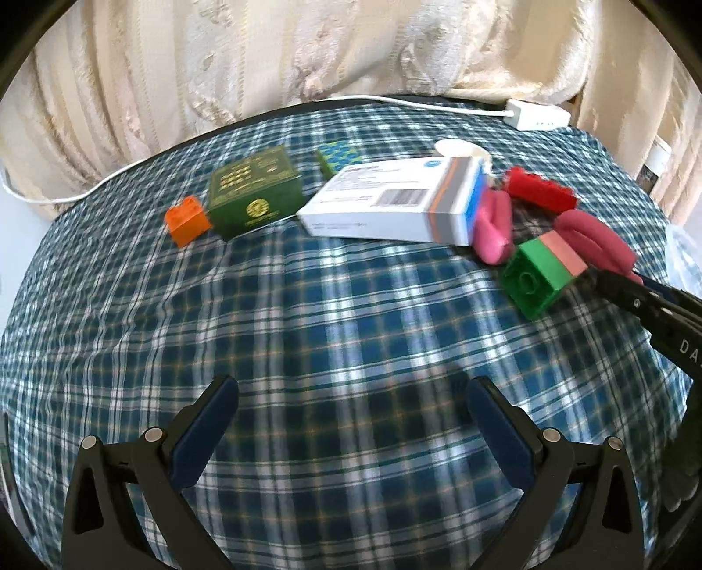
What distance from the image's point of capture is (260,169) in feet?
0.556

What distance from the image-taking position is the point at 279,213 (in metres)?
0.173

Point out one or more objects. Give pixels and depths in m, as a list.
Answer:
- small teal patterned block (338, 156): 0.207 m
- dark green box (255, 193): 0.155 m
- orange brick (187, 219): 0.169 m
- blue-ended white box (395, 202): 0.132 m

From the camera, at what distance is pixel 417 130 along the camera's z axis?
26.7cm

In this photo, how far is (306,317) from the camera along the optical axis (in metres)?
0.138

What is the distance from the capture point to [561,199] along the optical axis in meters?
0.154

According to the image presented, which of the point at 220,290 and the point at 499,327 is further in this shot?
the point at 220,290

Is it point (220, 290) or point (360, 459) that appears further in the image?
point (220, 290)

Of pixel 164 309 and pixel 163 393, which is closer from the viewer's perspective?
pixel 163 393

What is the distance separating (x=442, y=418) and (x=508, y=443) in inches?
1.64

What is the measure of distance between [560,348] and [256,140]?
1.180ft

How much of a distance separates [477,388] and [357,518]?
0.241ft

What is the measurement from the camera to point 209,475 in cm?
9.3

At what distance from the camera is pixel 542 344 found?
120 millimetres

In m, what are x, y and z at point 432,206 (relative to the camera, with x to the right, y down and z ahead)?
(0.038, -0.043, 0.120)

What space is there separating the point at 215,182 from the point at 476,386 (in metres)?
0.208

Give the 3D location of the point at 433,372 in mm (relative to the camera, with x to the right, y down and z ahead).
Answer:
(38, 35, 119)

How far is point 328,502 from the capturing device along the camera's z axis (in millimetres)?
89
